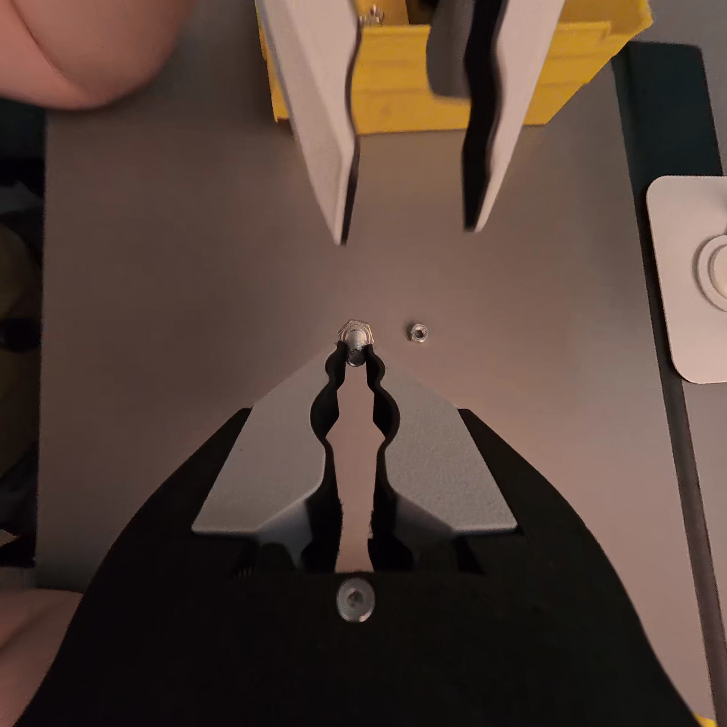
**Question:** Using depth, how far is the point at (286,14) from the point at (512,182)?
**Answer:** Approx. 13.2 inches

**Question:** Check whether the point at (512,182) lies at a greater depth than the point at (69,464).
**Answer:** Yes

**Question:** Estimate the distance that separates the point at (362,513) and the point at (538,354).
**Answer:** Approx. 8.9 inches

**Question:** does the point at (538,354) exceed 7.3 inches in distance from the camera
**Answer:** Yes

**Question:** What's the z-distance of the point at (286,14) from the camera?
**Answer:** Approx. 3.1 inches

